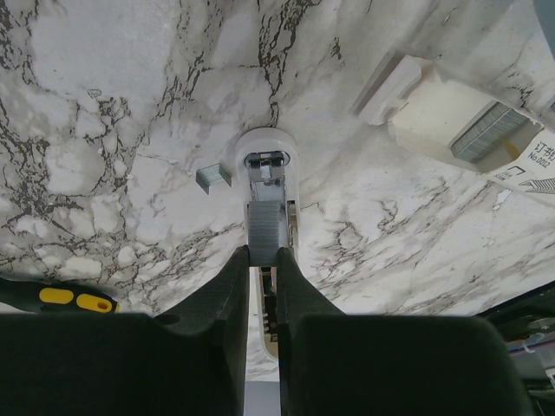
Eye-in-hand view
Pixel 499,180 appears at a camera distance of 15 cm.
The distance between the lens and pixel 159,202 is 17 cm.
Looking at pixel 275,79 and pixel 65,293, the camera sits closer to pixel 275,79.
Between pixel 198,219 and pixel 512,231, the more distant from the lens is pixel 512,231.
Straight-line distance, pixel 512,231 to pixel 65,293: 30 cm.
As the crow flies, pixel 198,219 to pixel 159,202 is 2 cm.
Pixel 320,272 appears at a camera distance of 25 cm.
